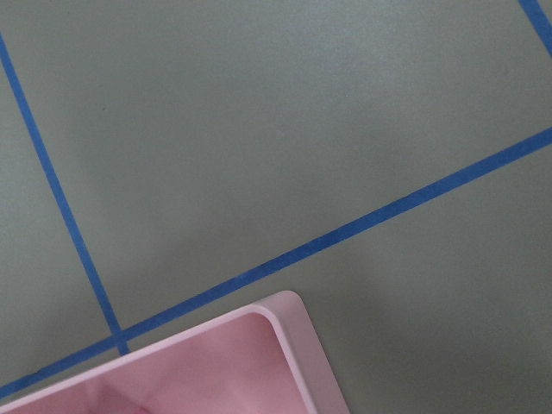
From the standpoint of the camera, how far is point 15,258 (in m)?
0.373

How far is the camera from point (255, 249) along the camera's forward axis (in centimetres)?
31.8

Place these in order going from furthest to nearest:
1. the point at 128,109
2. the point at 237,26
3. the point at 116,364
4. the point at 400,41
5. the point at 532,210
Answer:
the point at 128,109 > the point at 237,26 > the point at 400,41 > the point at 532,210 > the point at 116,364

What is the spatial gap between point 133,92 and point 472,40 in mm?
272

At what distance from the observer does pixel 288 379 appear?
0.307 m

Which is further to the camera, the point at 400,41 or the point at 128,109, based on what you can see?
the point at 128,109

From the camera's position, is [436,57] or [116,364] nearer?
[116,364]

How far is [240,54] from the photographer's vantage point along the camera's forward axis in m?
0.324

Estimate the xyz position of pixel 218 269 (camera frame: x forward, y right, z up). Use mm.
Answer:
(325, -47, -52)

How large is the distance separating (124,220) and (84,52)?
15.8 centimetres

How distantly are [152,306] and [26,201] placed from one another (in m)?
0.160

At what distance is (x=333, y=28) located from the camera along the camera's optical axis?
30.6 cm

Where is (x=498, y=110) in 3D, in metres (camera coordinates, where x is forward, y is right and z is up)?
(0.278, 0.156, 0.066)

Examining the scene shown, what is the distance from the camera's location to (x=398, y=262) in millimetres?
292

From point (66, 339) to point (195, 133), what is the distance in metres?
0.220

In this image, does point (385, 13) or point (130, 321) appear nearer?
point (385, 13)

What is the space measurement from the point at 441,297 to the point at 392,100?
0.147 m

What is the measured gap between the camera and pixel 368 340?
296 millimetres

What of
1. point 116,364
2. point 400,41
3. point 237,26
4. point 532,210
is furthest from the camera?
point 237,26

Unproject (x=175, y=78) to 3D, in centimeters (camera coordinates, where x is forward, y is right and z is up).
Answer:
(33.7, -8.5, 10.8)

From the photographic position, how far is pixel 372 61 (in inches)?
11.75

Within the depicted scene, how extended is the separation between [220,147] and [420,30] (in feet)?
0.574

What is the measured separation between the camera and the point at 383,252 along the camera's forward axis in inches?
11.59
